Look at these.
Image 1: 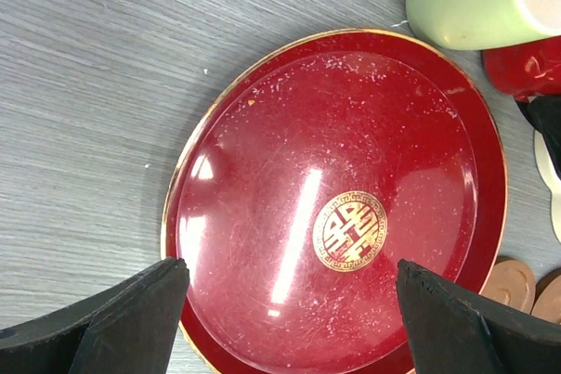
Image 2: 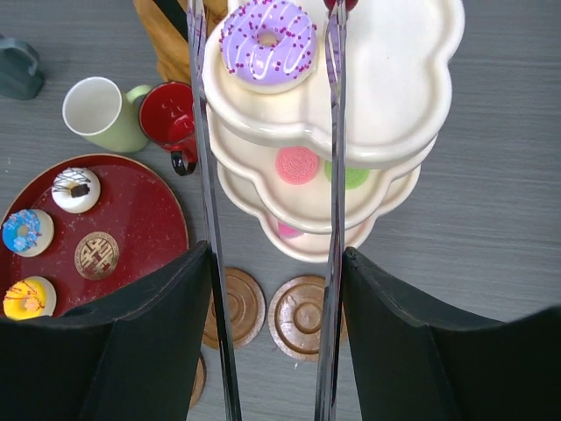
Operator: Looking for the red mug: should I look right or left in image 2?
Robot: left
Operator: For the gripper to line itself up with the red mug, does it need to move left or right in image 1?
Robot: right
